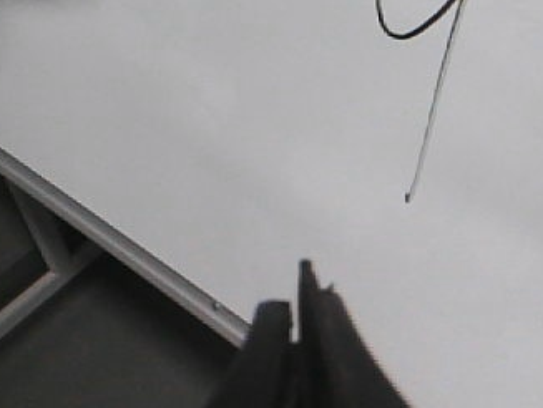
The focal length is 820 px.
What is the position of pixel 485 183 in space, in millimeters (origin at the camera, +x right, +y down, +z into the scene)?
(103, -10, 393)

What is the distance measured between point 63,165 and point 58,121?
3.2cm

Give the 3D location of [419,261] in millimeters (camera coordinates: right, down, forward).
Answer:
(77, 30, 427)

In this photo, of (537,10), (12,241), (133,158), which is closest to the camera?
(537,10)

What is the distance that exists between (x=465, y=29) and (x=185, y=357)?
103.9 centimetres

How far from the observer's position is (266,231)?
1.600 feet

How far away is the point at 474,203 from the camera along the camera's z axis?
0.399m

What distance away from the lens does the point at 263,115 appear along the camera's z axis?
0.472 m

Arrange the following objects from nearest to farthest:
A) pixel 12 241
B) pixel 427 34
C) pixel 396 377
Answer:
1. pixel 427 34
2. pixel 396 377
3. pixel 12 241

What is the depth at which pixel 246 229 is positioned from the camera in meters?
0.498

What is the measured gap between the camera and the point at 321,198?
1.501 ft

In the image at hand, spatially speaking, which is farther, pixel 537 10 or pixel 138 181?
pixel 138 181

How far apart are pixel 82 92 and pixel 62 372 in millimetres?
877

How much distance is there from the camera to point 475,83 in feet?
1.264

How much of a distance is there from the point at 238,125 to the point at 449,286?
156 millimetres

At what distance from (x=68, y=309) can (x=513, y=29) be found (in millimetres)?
1181

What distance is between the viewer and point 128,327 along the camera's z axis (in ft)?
4.557

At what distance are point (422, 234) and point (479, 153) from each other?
55mm

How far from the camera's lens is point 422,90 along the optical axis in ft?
1.326

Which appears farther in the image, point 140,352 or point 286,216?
point 140,352

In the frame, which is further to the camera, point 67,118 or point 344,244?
point 67,118

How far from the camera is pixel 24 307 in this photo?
1.343m

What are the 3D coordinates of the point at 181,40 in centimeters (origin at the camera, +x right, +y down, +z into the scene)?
(-5.6, -10.1, 50.0)
